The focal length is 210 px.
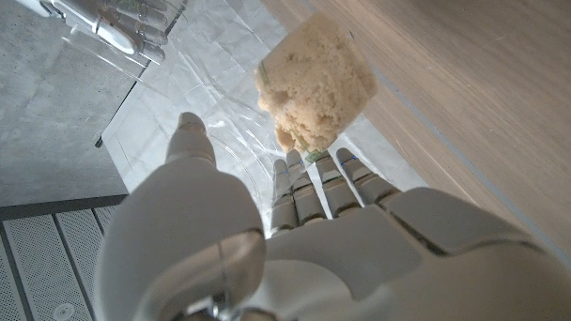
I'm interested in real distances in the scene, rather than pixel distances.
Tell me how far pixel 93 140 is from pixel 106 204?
0.528 m

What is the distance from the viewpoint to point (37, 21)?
67.3 cm

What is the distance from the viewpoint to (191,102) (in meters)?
0.796

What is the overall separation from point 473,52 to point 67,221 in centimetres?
183.9

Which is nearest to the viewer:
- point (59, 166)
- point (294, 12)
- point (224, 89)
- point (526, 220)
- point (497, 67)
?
point (497, 67)

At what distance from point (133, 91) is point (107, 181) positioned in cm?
85.5

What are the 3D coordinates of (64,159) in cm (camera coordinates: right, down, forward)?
(-118.9, -0.7, 107.4)

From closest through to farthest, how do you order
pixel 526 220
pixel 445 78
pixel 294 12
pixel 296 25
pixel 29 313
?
pixel 445 78 < pixel 526 220 < pixel 294 12 < pixel 296 25 < pixel 29 313

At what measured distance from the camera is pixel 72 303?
994 millimetres

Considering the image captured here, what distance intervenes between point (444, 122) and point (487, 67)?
0.121 metres

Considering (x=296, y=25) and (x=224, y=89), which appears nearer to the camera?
(x=296, y=25)

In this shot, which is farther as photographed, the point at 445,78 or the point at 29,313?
the point at 29,313

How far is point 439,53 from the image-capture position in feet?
0.679

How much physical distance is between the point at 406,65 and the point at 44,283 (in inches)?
65.35

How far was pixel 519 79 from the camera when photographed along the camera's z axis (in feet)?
0.525

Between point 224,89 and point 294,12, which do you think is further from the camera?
point 224,89

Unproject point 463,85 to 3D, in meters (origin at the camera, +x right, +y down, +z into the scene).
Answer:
(0.170, -0.066, 0.210)

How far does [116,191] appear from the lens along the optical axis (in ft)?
4.949

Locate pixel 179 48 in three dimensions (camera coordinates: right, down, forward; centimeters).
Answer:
(-42.7, -41.4, 83.5)

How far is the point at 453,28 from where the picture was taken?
6.97 inches

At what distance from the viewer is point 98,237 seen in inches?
48.99

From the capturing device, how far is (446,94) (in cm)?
23.9

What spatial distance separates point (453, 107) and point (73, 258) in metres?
1.719
